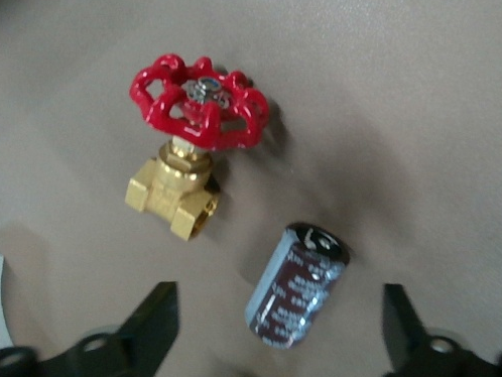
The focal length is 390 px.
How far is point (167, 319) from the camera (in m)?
0.14
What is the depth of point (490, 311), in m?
0.17
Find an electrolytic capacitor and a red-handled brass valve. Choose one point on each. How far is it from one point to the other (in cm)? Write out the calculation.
Electrolytic capacitor: at (308, 259), depth ≈ 15.4 cm
Red-handled brass valve: at (224, 115), depth ≈ 14.0 cm
Gap across the image ≈ 6.3 cm
Depth gap = 15.4 - 14.0 = 1.4 cm
Straight-line distance = √(gap across the image² + depth gap²) = √(6.3² + 1.4²) = 6.5 cm
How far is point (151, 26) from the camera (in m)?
0.18
